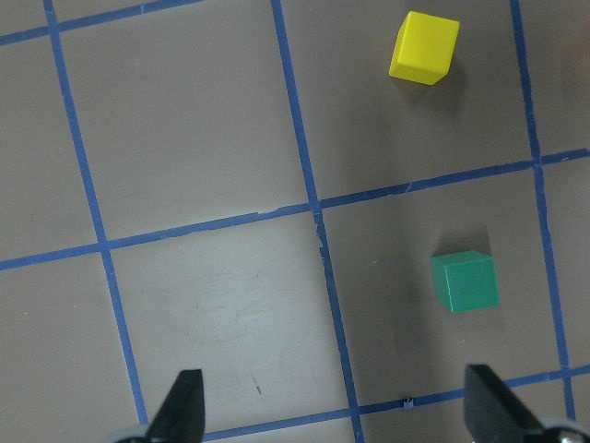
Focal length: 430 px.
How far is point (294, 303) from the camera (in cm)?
47.7
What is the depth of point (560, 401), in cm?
48.2
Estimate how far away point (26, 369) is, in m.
0.491
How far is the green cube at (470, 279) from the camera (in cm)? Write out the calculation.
Actual size ≈ 6.2 cm
Edge pixels: (434, 286), (495, 276)
Size in the image = √((495 − 434)² + (286 − 276)²) = 62 px
Depth = focal length × actual size ÷ size in the image = 430 × 6.2 ÷ 62 = 43.0 cm
